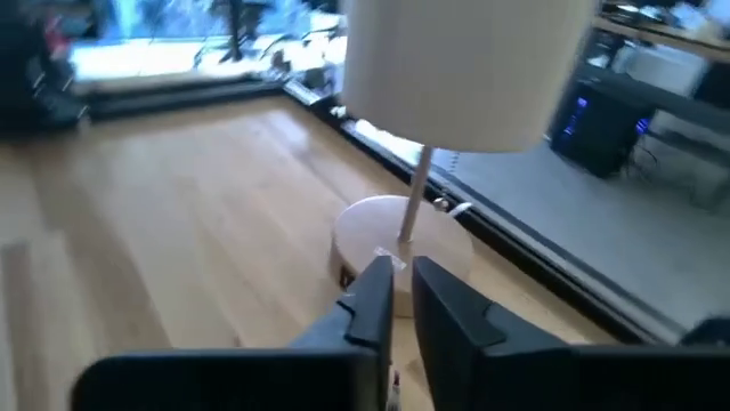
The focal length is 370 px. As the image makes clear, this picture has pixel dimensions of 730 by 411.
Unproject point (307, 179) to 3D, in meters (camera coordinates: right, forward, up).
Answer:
(-0.083, 0.480, 0.035)

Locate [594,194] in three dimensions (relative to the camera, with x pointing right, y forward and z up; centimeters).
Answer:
(146.6, 241.9, 8.2)

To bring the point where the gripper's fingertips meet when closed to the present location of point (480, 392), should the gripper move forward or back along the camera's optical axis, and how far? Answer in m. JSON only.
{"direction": "back", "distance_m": 0.051}

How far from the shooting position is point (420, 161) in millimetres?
304

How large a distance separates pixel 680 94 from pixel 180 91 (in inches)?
122.20

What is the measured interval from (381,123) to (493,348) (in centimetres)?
18.1

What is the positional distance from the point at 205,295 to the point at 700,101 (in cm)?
323.2

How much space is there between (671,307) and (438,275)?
2.14 meters

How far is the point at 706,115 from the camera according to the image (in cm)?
241.6

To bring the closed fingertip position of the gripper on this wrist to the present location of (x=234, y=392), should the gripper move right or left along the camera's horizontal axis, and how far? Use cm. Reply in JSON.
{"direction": "left", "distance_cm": 2.4}

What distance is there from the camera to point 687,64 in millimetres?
2412

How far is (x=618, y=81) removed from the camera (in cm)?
259.9

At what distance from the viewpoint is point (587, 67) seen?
8.891 feet

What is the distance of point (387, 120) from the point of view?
8.71 inches

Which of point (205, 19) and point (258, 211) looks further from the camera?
point (205, 19)

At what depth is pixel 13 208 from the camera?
36.8 cm

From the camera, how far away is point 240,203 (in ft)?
1.39

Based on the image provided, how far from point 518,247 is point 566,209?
209.8 cm

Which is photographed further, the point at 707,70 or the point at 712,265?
the point at 707,70

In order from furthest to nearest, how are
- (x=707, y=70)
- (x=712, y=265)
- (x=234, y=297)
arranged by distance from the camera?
1. (x=707, y=70)
2. (x=712, y=265)
3. (x=234, y=297)

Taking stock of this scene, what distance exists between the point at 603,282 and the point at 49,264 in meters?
2.03

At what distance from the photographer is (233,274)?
1.110 ft

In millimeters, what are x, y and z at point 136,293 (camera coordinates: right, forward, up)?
(-198, 308, -73)

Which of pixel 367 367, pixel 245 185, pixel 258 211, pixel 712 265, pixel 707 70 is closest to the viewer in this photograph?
pixel 367 367

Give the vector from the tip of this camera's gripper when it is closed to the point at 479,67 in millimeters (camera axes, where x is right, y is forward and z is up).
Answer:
(47, 87, 92)

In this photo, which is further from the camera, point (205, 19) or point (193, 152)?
point (205, 19)

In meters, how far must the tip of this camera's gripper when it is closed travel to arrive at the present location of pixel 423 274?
0.02
